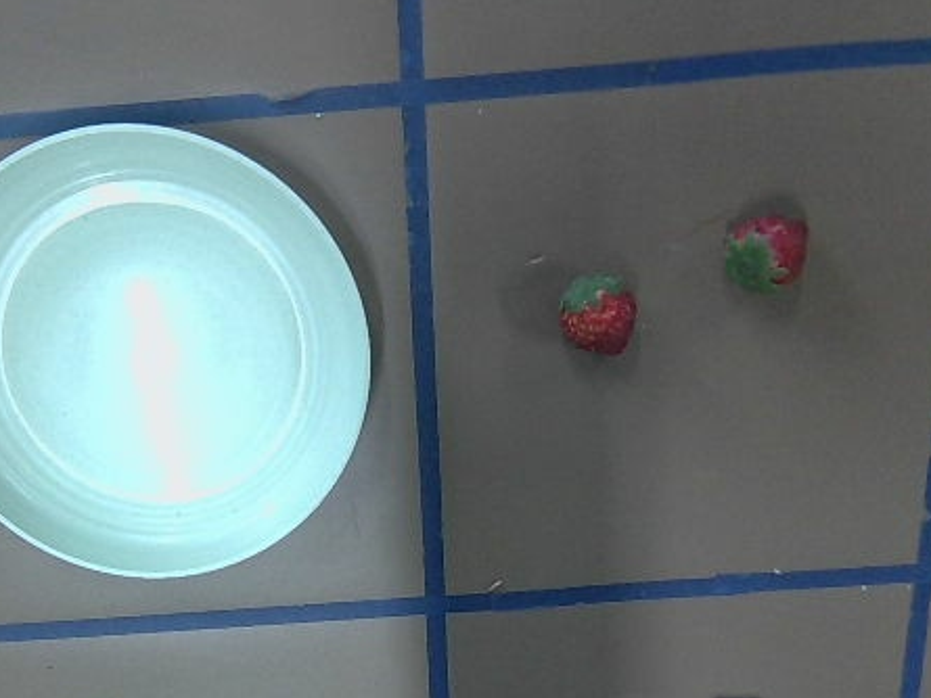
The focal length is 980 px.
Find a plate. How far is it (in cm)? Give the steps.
Pixel: (141, 347)
Edge pixels: (141, 126), (141, 575)
Apparent span = 575 - 126 = 449 px
True span ≈ 19.7 cm
Distance from the camera = focal length * true span / apparent span = 980 * 19.7 / 449 = 43.0 cm
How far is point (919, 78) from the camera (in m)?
0.41
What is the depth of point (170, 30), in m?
0.40
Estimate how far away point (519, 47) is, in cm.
40.3
